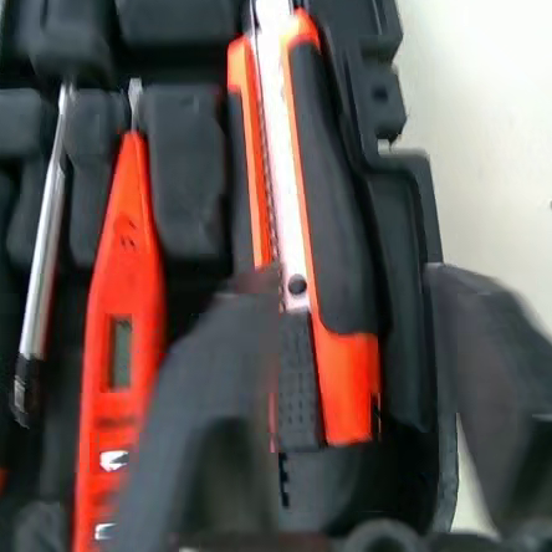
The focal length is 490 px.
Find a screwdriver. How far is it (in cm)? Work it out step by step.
Position in the image: (123, 349)
Edge pixels: (87, 314), (165, 320)
Size in the image = √((165 − 87)² + (320 − 314)²) = 78 px
Real size ≈ 1.8 cm
Distance from the camera = focal length × real size ÷ size in the image = 490 × 1.8 ÷ 78 = 11.3 cm
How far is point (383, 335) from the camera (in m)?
0.119
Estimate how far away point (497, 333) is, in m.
0.082
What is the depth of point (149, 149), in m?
0.133
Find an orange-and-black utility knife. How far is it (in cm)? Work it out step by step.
Position in the image: (306, 219)
Edge pixels: (247, 220), (357, 203)
Size in the image = √((357 − 247)² + (220 − 203)²) = 111 px
Real size ≈ 2.9 cm
Distance from the camera = focal length × real size ÷ size in the image = 490 × 2.9 ÷ 111 = 12.8 cm
